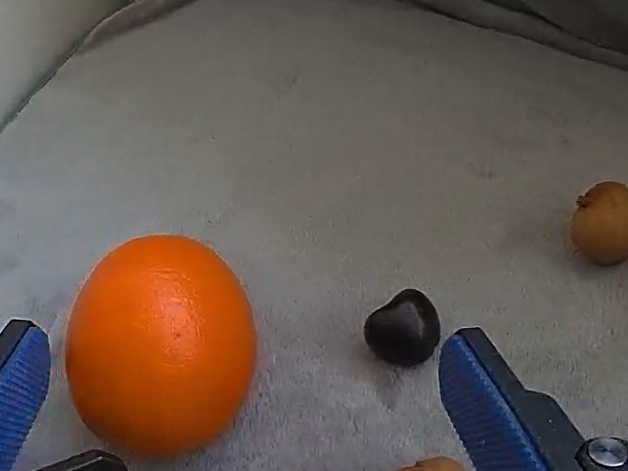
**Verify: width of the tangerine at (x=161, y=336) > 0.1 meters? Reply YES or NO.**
NO

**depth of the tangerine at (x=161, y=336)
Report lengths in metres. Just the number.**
0.162

